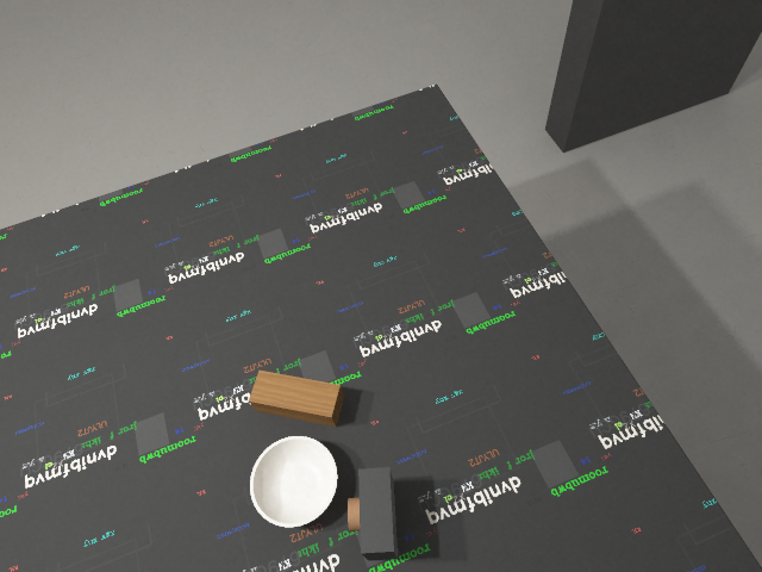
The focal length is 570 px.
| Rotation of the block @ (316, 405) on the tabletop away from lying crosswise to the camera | 13° |
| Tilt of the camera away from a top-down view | 31° |
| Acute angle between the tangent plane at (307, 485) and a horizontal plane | 0° |
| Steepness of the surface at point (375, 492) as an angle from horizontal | 0° |
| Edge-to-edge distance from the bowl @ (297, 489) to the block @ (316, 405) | 22 mm |
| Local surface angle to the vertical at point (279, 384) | 90° |
